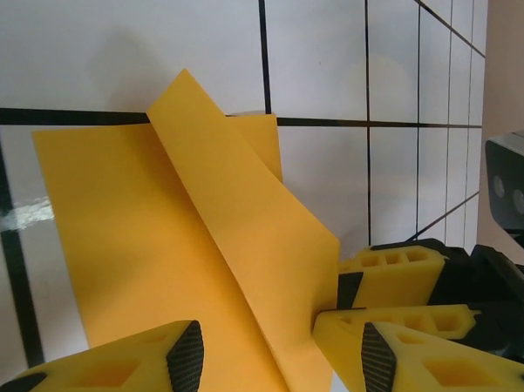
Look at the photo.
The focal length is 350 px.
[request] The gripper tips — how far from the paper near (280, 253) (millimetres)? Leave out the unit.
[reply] 46
